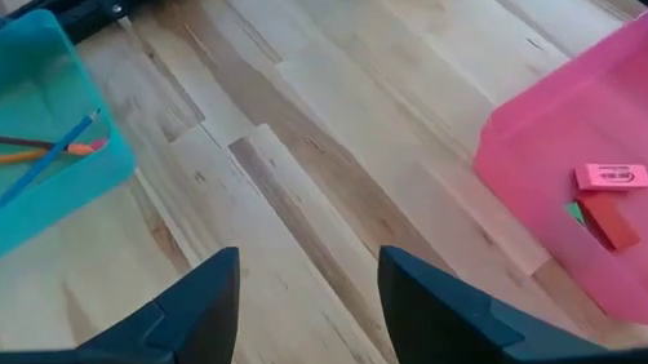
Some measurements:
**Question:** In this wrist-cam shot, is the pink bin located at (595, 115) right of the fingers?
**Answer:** Yes.

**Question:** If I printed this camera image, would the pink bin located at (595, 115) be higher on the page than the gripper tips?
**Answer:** Yes.

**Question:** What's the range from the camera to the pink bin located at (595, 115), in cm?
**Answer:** 37.2 centimetres.

